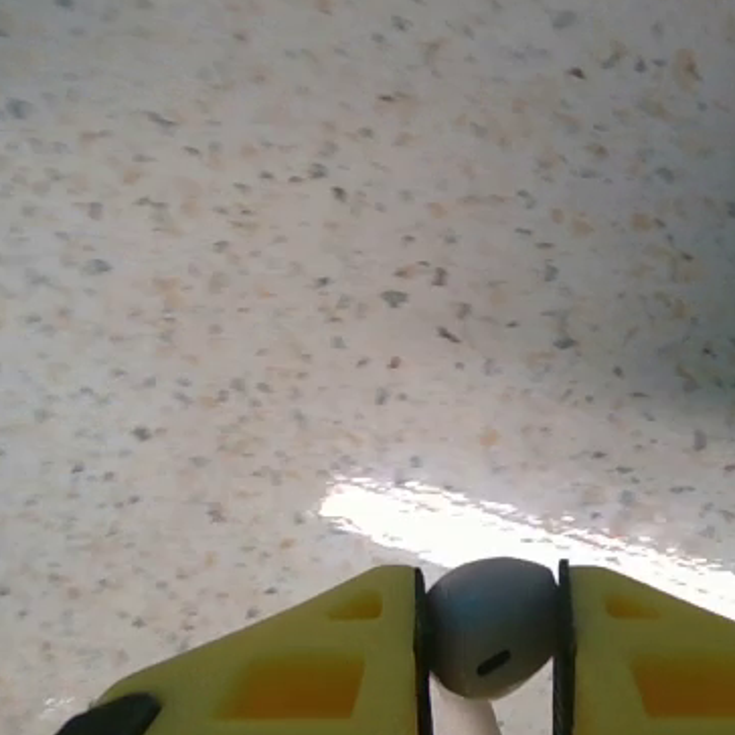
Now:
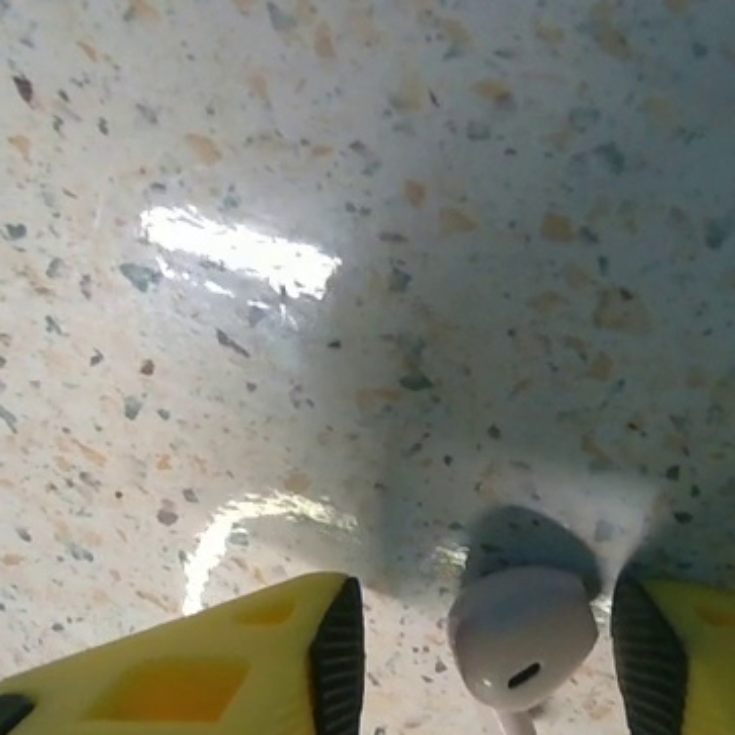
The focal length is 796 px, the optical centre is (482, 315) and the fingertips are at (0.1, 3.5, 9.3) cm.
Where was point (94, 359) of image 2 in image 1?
[360, 363]
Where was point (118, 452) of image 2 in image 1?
[371, 434]
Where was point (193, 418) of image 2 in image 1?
[421, 396]
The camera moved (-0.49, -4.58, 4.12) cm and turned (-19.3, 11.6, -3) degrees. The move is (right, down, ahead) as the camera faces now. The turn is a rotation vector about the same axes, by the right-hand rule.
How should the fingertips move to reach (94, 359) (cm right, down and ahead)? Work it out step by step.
In image 1: (360, 363)
Lens distortion: small
Without the rotation = (360, 363) rotated by (19.3, -11.6, 3) degrees = (182, 71)
Parallax in y = 71 - 359 = -288 px
Pixels from centre = 71 - 315 = -244 px
Depth = (focal length * move down - pixels from centre * move ahead) / parallax = (796 * (-4.58) - (-244) * 4.12) / (-288) = (-3645.68 - (-1005.28)) / (-288) = -2640.4 / (-288) = 9.2 cm
Right of the camera = (x - centre x) * depth / focal length = (94 - 482) * 9.2 / 796 = -4.5 cm
Down from the camera = (y - centre y) * depth / focal length = (359 - 315) * 9.2 / 796 = 0.5 cm
Offset = (right, down, depth) - fingertips = (-4.5, 0.5, 9.2) - (0.1, 3.5, 9.3) = (-4.6, -3.0, -0.1) cm
Between the fingers? no
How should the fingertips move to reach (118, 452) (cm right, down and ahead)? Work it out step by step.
In image 1: (371, 434)
Lens distortion: small
Without the rotation = (371, 434) rotated by (19.3, -11.6, 3) degrees = (197, 151)
Parallax in y = 151 - 452 = -301 px
Pixels from centre = 151 - 315 = -164 px
Depth = (focal length * move down - pixels from centre * move ahead) / parallax = (796 * (-4.58) - (-164) * 4.12) / (-301) = (-3645.68 - (-675.68)) / (-301) = -2970 / (-301) = 9.9 cm
Right of the camera = (x - centre x) * depth / focal length = (118 - 482) * 9.9 / 796 = -4.5 cm
Down from the camera = (y - centre y) * depth / focal length = (452 - 315) * 9.9 / 796 = 1.7 cm
Offset = (right, down, depth) - fingertips = (-4.5, 1.7, 9.9) - (0.1, 3.5, 9.3) = (-4.6, -1.8, 0.6) cm
Between the fingers? maybe
